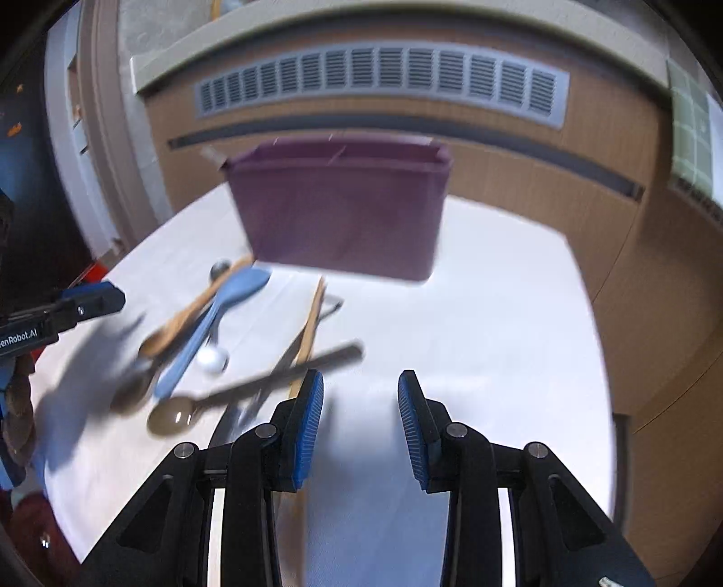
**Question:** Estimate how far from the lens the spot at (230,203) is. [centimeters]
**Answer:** approximately 37.9 centimeters

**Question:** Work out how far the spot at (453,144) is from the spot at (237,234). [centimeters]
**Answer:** approximately 29.4 centimeters

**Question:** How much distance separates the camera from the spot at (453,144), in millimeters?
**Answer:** approximately 298 millimeters

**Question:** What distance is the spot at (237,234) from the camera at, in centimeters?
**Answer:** approximately 30.7 centimeters

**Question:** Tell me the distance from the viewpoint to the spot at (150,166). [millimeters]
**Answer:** approximately 461 millimeters

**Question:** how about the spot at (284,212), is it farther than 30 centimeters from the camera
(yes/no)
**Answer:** no

